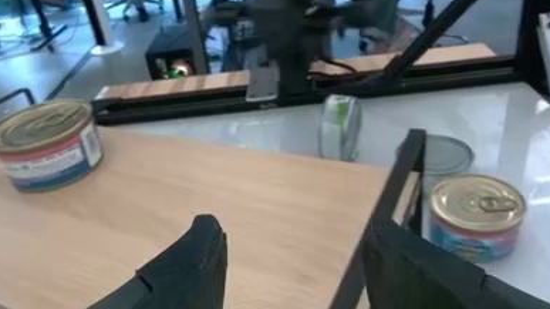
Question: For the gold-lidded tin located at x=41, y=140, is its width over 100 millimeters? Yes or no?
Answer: no

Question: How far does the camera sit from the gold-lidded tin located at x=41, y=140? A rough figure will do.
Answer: 14 inches

